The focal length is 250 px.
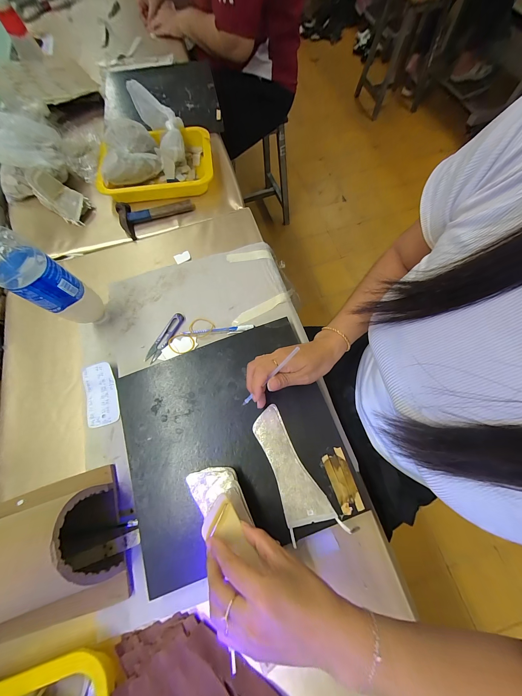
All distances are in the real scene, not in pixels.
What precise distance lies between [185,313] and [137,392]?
0.532 ft

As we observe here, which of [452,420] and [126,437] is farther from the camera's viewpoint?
[126,437]

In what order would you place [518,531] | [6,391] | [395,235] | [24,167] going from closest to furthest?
[518,531] → [6,391] → [24,167] → [395,235]

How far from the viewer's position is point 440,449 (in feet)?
0.663

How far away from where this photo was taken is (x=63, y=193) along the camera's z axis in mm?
523

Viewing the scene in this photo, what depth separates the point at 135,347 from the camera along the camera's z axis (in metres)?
0.449

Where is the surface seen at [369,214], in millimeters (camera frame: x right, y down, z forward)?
(633, -781, 1466)

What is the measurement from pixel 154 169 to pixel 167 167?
0.030 meters

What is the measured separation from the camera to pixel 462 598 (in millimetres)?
889

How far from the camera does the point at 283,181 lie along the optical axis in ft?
4.193

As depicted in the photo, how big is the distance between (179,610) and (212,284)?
1.620 feet

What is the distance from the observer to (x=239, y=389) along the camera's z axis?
0.396 m

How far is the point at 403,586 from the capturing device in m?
0.322

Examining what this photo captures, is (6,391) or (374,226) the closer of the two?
(6,391)

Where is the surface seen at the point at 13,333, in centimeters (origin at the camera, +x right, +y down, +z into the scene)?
(-45.1, -2.7, 45.5)

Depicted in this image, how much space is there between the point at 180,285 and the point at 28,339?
28.6 centimetres

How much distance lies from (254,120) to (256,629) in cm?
126.0

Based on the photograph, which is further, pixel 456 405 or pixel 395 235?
pixel 395 235

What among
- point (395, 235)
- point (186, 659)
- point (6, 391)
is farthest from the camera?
point (395, 235)

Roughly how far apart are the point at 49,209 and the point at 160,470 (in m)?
0.614

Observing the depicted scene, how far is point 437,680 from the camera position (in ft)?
0.684

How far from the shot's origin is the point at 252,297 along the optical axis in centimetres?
47.8

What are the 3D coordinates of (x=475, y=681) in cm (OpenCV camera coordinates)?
(17.9, 27.9, 20.9)
